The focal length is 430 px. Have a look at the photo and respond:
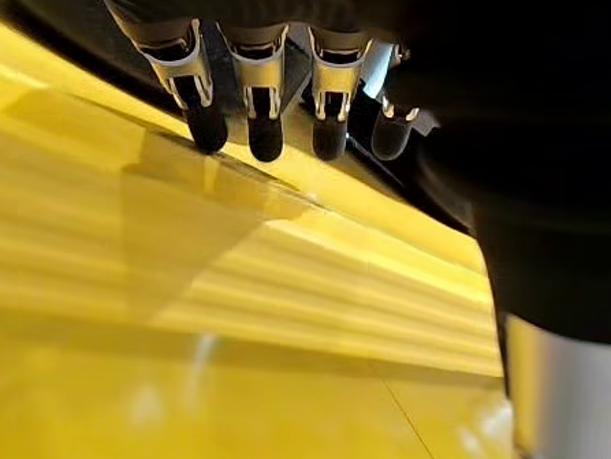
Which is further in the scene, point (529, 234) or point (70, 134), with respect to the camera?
point (70, 134)

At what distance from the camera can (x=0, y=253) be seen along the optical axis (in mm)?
132

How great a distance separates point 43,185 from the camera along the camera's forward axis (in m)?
0.126

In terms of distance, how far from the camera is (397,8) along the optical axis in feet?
0.199

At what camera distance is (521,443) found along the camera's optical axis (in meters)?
0.074

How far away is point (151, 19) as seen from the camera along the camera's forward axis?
9.7 cm

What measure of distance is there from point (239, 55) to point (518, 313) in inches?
4.71

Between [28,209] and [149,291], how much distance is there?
0.047m

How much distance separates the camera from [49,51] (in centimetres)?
18.3

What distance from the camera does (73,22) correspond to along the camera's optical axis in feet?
0.627

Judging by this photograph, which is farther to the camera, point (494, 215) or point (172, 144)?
point (172, 144)

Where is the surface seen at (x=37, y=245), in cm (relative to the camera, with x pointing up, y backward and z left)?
(-0.5, -13.5, 8.7)

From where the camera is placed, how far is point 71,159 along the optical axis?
126 millimetres

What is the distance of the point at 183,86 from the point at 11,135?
5.1 centimetres

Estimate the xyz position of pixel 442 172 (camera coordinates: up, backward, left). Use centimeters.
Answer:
(0.8, -6.5, -2.0)

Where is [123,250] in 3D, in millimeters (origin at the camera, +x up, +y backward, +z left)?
(-7, -145, 63)

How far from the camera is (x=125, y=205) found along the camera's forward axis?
13.9 centimetres

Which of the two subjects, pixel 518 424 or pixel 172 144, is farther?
pixel 172 144

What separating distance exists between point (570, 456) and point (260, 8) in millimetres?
95

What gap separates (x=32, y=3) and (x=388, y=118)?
0.165m

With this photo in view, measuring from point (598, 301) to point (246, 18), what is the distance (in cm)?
7.9
